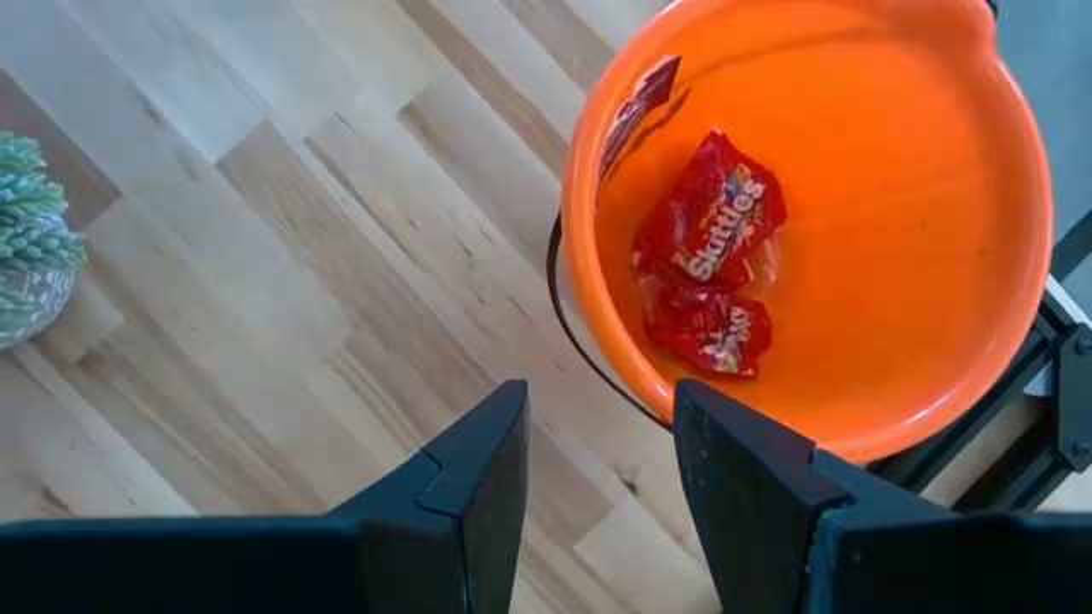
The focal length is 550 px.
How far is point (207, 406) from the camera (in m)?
0.294
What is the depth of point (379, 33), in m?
0.303
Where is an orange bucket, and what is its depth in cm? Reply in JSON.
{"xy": [956, 367], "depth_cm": 19.3}
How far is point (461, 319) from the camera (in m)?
0.306
